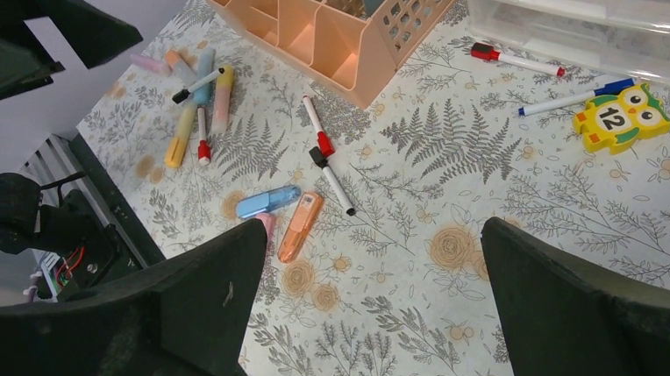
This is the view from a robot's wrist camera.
<question>Suppose a toy car drives from the red-capped marker at pixel (481,52) straight to the photo's right side. Does it have to cross the middle of the photo?
Options: no | yes</question>
<answer>no</answer>
<question>To get the blue-capped marker at pixel (613,88) farther from the gripper, should someone slide it right or left in the camera image?
Options: left | right</question>
<answer>right</answer>
<question>If the blue-capped marker at pixel (613,88) and the red-capped marker at pixel (481,52) swapped places, which way would the red-capped marker at pixel (481,52) have to move across the image, left or right?
Options: left | right</question>
<answer>right</answer>
